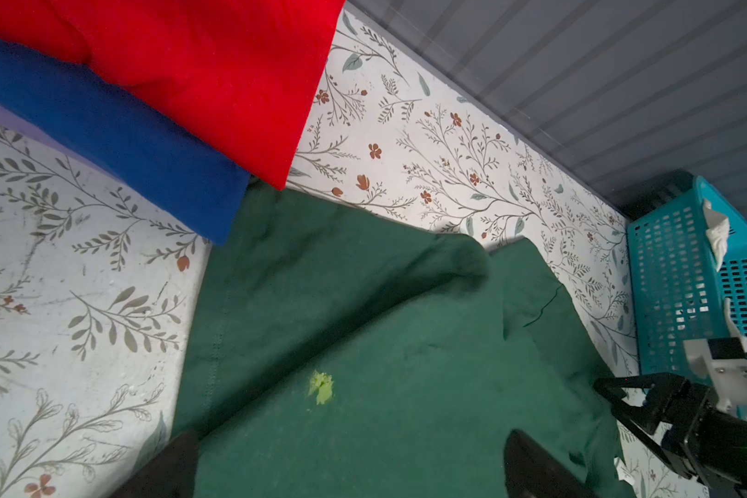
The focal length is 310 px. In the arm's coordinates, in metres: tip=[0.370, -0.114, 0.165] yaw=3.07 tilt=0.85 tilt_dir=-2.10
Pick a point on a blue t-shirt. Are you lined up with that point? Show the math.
Blue t-shirt: at (97, 129)
Where the gripper would land, going straight down: (251, 404)
Offset right in the image ≈ -0.102 m
Offset up in the image ≈ 0.141 m
Image right, in the arm's axes = (cos(yaw), sin(yaw)) = (cos(3.07), sin(3.07)) = (-0.997, 0.072)
Image up, in the arm's axes = (-sin(yaw), cos(yaw)) = (-0.072, -0.997)
Move = offset right × image right + offset up × image up = -0.102 × (-0.997, 0.072) + 0.141 × (-0.072, -0.997) = (0.092, -0.148) m
Goal = tip + move = (0.370, -0.114) + (0.092, -0.148) = (0.462, -0.262) m
Distance to move = √(0.092² + (-0.148)²) = 0.174 m
Lined up (within 0.02 m)? 0.174 ≥ 0.02, so no
